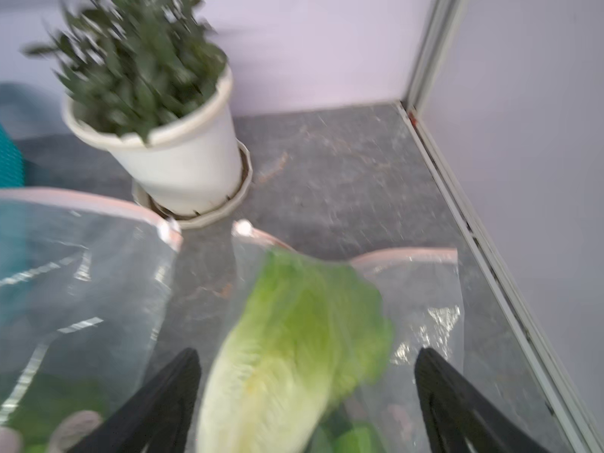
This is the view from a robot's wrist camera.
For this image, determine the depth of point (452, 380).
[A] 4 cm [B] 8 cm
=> B
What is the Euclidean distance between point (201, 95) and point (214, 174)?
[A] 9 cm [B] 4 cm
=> A
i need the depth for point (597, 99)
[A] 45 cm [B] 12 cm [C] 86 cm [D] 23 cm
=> D
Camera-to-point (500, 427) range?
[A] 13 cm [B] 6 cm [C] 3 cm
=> B
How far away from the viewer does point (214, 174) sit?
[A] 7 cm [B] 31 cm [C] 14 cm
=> B
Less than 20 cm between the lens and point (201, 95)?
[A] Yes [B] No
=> B
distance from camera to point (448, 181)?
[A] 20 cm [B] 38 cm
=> B
